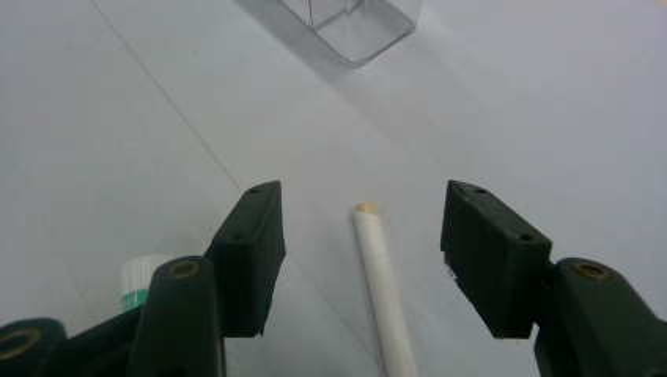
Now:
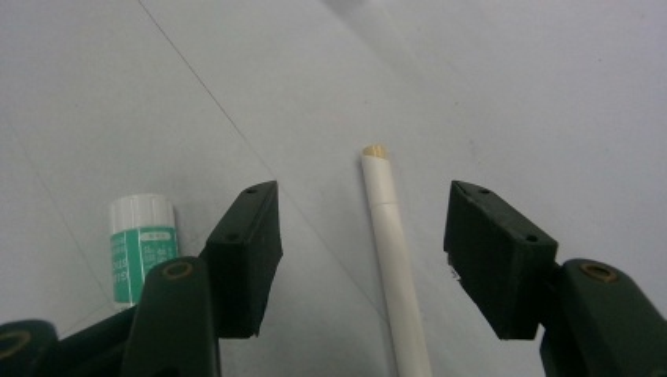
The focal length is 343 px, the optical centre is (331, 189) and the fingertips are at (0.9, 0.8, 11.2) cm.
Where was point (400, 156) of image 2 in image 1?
[389, 211]
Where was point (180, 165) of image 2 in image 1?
[186, 225]
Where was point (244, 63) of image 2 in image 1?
[245, 128]
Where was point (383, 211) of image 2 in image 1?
[375, 263]
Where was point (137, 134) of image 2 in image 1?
[146, 196]
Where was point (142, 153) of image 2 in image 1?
[150, 214]
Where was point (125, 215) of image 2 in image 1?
[136, 276]
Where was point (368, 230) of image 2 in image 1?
[363, 281]
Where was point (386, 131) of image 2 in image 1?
[376, 188]
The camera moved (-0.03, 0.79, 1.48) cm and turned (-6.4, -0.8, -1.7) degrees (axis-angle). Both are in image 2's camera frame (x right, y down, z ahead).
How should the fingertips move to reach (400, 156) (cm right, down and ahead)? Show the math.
In image 1: (389, 211)
Lens distortion: small
Corrected for the turn = (389, 211) rotated by (6.4, 0.8, 1.7) degrees = (394, 174)
Shift in y = 174 - 156 = 18 px
Pixels from centre = 174 - 189 = -15 px
Depth = (focal length * move down - pixels from centre * move ahead) / shift = (343 * 0.79 - (-15) * 1.48) / 18 = (270.97 - (-22.2)) / 18 = 293.17 / 18 = 16.3 cm
Right of the camera = (x - centre x) * depth / focal length = (400 - 331) * 16.3 / 343 = 3.3 cm
Down from the camera = (y - centre y) * depth / focal length = (156 - 189) * 16.3 / 343 = -1.6 cm
Offset = (right, down, depth) - fingertips = (3.3, -1.6, 16.3) - (0.9, 0.8, 11.2) = (2.4, -2.4, 5.1) cm
If I closed now, would that point be between the fingertips? no
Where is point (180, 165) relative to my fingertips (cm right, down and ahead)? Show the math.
In image 1: (186, 225)
Lens distortion: small
Corrected for the turn = (186, 225) rotated by (6.4, 0.8, 1.7) degrees = (192, 182)
Shift in y = 182 - 165 = 17 px
Pixels from centre = 182 - 189 = -7 px
Depth = (focal length * move down - pixels from centre * move ahead) / shift = (343 * 0.79 - (-7) * 1.48) / 17 = (270.97 - (-10.36)) / 17 = 281.33 / 17 = 16.5 cm
Right of the camera = (x - centre x) * depth / focal length = (180 - 331) * 16.5 / 343 = -7.3 cm
Down from the camera = (y - centre y) * depth / focal length = (165 - 189) * 16.5 / 343 = -1.2 cm
Offset = (right, down, depth) - fingertips = (-7.3, -1.2, 16.5) - (0.9, 0.8, 11.2) = (-8.2, -2.0, 5.3) cm
If I closed now, would that point be between the fingertips? no
